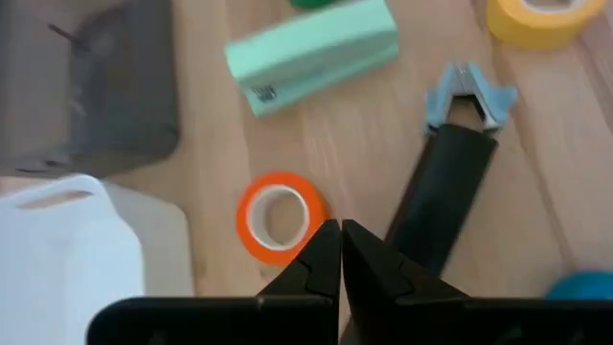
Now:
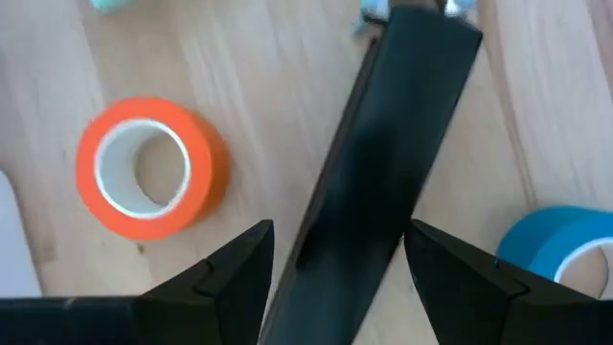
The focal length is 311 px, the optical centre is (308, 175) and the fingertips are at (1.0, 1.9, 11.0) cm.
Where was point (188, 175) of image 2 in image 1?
[306, 223]
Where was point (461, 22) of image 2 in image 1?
[482, 135]
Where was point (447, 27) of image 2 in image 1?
[472, 137]
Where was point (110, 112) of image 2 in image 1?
[258, 180]
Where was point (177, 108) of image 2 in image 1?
[302, 180]
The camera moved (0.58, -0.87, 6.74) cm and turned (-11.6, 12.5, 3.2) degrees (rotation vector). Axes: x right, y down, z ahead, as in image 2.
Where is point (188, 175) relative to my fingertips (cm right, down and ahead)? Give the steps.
Match in image 1: (306, 223)
Lens distortion: small
With the camera's turn undone = (306, 223) rotated by (11.6, -12.5, -3.2) degrees = (238, 162)
Parallax in x = 238 - 188 = 50 px
Pixels from centre = 238 - 308 = -70 px
Depth = (focal length × move right - pixels from centre × move ahead) / parallax = (311 × 0.58 - (-70) × 6.74) / 50 = (180.38 - (-471.8)) / 50 = 652.18 / 50 = 13.0 cm
Right of the camera = (x - centre x) × depth / focal length = (188 - 308) × 13.0 / 311 = -5.0 cm
Down from the camera = (y - centre y) × depth / focal length = (175 - 175) × 13.0 / 311 = 0.0 cm
From the fingertips = (right, down, depth) - fingertips = (-5.0, 0.0, 13.0) - (1.0, 1.9, 11.0) = (-6.0, -1.9, 2.0) cm
If I closed now, would that point be between the fingertips? no
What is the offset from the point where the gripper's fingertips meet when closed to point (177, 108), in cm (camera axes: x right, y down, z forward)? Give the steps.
Match in image 1: (302, 180)
Lens distortion: small
With the camera's turn undone = (302, 180) rotated by (11.6, -12.5, -3.2) degrees = (230, 118)
Parallax in x = 230 - 177 = 53 px
Pixels from centre = 230 - 308 = -78 px
Depth = (focal length × move right - pixels from centre × move ahead) / parallax = (311 × 0.58 - (-78) × 6.74) / 53 = (180.38 - (-525.72)) / 53 = 706.1 / 53 = 13.3 cm
Right of the camera = (x - centre x) × depth / focal length = (177 - 308) × 13.3 / 311 = -5.6 cm
Down from the camera = (y - centre y) × depth / focal length = (108 - 175) × 13.3 / 311 = -2.9 cm
From the fingertips = (right, down, depth) - fingertips = (-5.6, -2.9, 13.3) - (1.0, 1.9, 11.0) = (-6.6, -4.8, 2.3) cm
If I closed now, would that point be between the fingertips? no
